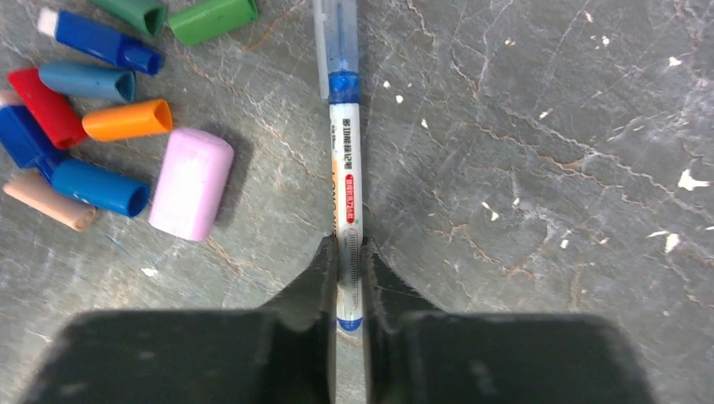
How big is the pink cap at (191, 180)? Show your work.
Physical size: about 4.1 cm
Edge pixels: (177, 235), (205, 132)
Apparent size = sqrt((205 - 177)^2 + (235 - 132)^2) = 107 px
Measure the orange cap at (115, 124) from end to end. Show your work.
Physical size: about 3.2 cm
Edge pixels: (85, 130), (171, 114)
Apparent size = sqrt((171 - 85)^2 + (130 - 114)^2) = 87 px
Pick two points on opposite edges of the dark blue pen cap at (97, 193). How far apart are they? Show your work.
Physical size: about 1.5 cm
Edge pixels: (93, 205), (106, 171)
Apparent size = sqrt((106 - 93)^2 + (205 - 171)^2) = 36 px
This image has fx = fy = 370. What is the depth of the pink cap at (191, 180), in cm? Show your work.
Depth = focal length * physical size / apparent size = 370 * 4.1 / 107 = 14.2 cm
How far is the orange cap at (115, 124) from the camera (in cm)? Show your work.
Depth = focal length * physical size / apparent size = 370 * 3.2 / 87 = 13.6 cm
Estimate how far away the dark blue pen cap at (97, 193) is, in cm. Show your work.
Depth = focal length * physical size / apparent size = 370 * 1.5 / 36 = 15.4 cm
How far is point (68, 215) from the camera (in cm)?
14.8
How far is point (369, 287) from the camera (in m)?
0.091
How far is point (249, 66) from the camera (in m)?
0.141
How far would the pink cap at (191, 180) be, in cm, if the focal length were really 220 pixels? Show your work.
Depth = focal length * physical size / apparent size = 220 * 4.1 / 107 = 8.4 cm
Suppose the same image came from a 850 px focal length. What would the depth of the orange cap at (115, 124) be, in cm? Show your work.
Depth = focal length * physical size / apparent size = 850 * 3.2 / 87 = 31.3 cm
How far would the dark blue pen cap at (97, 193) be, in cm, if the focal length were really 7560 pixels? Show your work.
Depth = focal length * physical size / apparent size = 7560 * 1.5 / 36 = 315.0 cm
